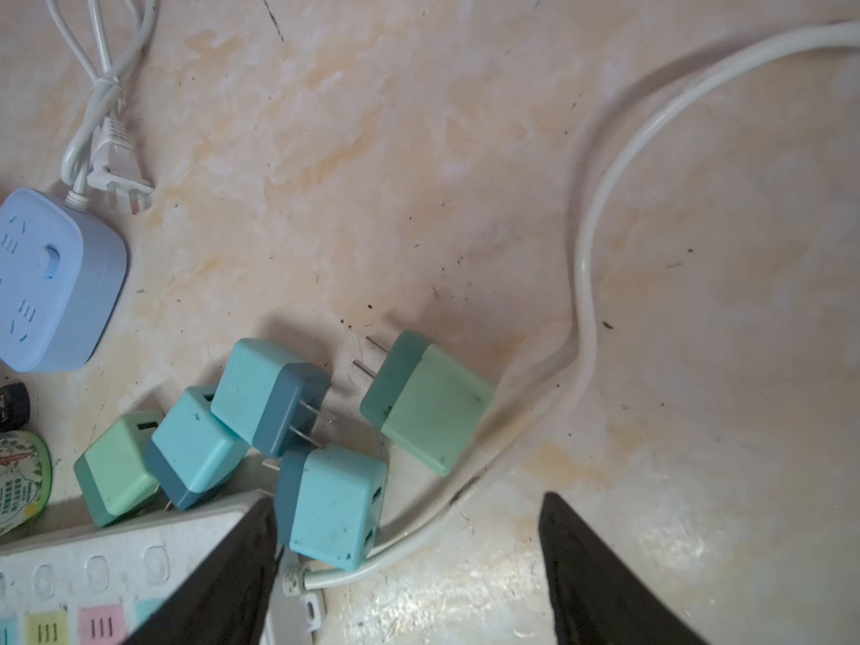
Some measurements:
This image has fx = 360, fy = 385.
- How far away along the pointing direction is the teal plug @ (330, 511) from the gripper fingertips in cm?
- 4.2 centimeters
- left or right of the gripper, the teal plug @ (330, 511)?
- Left
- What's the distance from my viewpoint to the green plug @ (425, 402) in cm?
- 14.7 centimeters
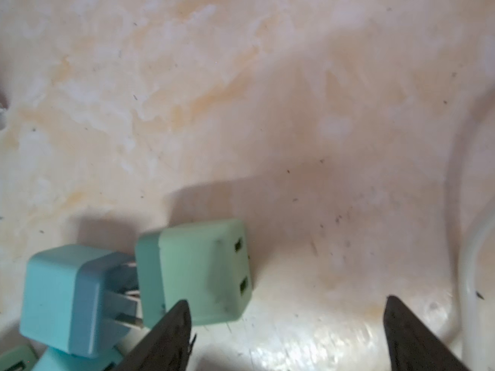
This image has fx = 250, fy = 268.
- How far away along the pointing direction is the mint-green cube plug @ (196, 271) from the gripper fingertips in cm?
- 2.0 centimeters
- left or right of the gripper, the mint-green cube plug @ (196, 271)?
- Left
